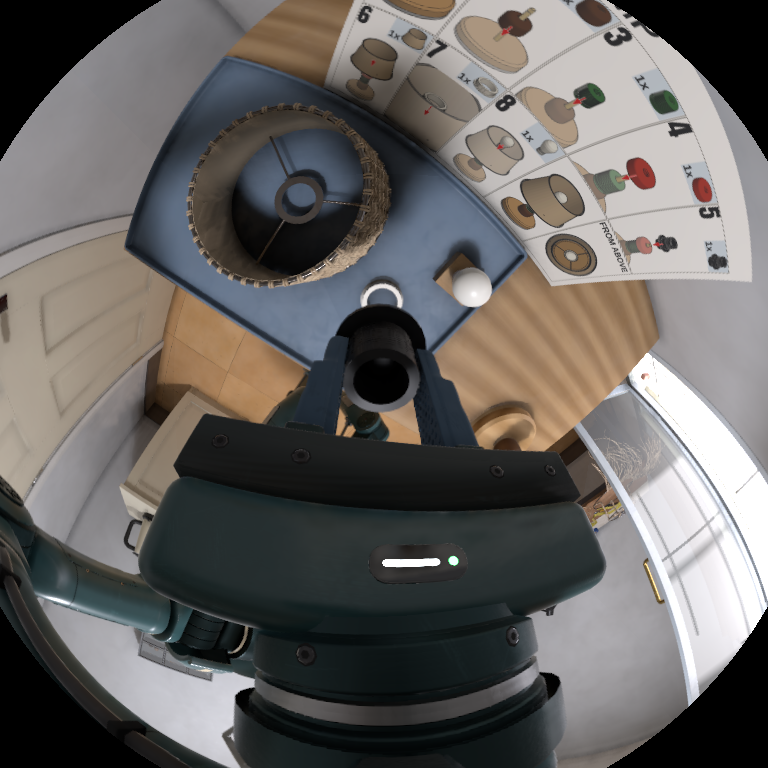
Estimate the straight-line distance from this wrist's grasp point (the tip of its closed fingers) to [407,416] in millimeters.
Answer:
328

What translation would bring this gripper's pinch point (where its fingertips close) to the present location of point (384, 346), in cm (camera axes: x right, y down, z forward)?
(0.2, -0.2, -3.0)

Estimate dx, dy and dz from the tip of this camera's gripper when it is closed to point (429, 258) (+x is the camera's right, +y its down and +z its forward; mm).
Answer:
(60, -145, 159)

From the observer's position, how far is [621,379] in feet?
1.459

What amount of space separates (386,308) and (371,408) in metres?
0.055

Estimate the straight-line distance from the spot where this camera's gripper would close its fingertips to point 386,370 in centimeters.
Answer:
0.8

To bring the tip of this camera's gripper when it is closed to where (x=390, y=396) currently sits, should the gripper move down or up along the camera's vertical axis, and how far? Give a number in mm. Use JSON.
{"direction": "down", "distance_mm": 22}

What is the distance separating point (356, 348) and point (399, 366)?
0.034 meters

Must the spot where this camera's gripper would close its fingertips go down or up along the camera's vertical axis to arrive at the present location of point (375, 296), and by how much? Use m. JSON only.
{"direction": "up", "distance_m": 0.100}

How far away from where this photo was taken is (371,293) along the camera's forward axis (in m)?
0.336

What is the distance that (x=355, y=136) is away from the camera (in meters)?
0.144

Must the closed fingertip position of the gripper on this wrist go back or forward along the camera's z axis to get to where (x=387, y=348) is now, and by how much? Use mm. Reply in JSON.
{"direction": "back", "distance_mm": 32}

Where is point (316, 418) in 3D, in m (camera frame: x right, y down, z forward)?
(-0.022, 0.011, 0.086)

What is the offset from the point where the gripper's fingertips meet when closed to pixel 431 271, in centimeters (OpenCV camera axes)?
(6.4, -13.0, 16.9)

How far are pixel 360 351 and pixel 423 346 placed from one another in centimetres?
5.0

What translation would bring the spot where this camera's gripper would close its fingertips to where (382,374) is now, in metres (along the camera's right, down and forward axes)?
(0.001, 0.009, 0.004)

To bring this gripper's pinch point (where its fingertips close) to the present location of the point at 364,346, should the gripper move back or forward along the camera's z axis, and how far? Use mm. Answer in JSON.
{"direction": "back", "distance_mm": 27}

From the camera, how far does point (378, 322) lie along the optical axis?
0.145 m

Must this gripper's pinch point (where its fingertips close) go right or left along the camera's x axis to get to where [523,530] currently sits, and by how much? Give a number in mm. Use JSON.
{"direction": "right", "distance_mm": 34}

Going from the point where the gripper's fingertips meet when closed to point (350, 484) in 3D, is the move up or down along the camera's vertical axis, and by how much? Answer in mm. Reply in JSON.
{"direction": "down", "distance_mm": 37}
